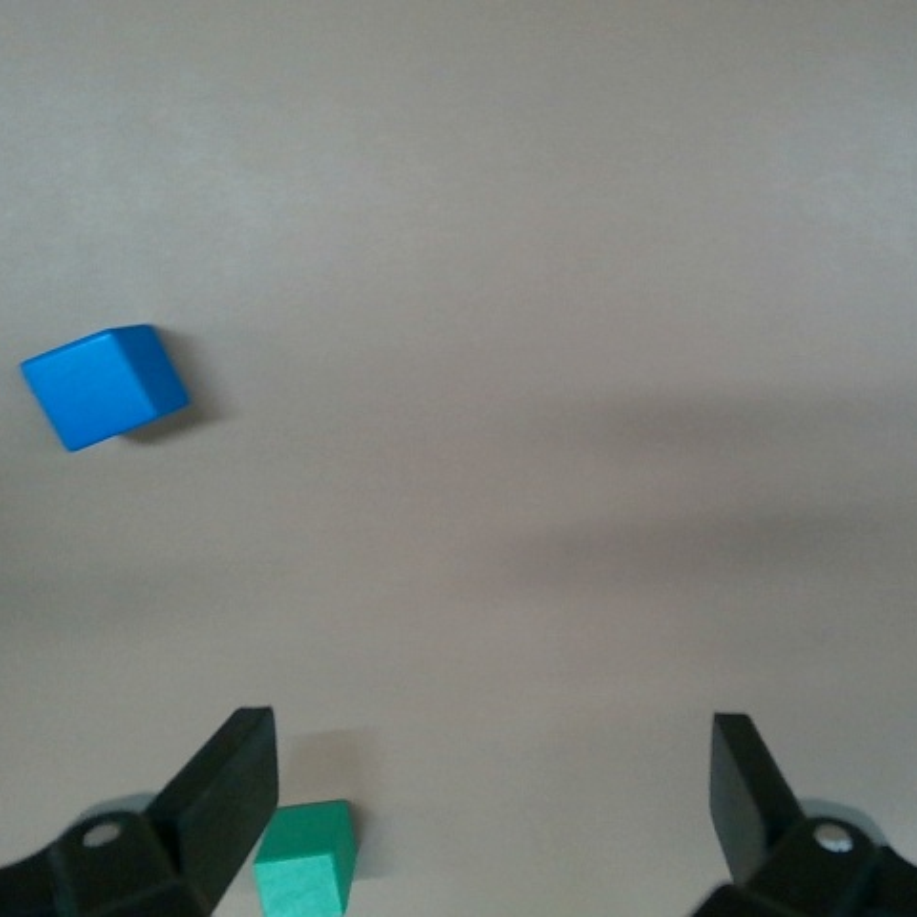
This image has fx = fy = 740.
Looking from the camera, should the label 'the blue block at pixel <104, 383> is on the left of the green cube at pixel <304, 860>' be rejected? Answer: no
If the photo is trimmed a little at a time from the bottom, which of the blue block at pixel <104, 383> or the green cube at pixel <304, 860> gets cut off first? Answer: the green cube
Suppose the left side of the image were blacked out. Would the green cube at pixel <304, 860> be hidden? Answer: yes
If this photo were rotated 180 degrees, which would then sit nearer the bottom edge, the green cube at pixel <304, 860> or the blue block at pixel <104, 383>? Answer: the blue block
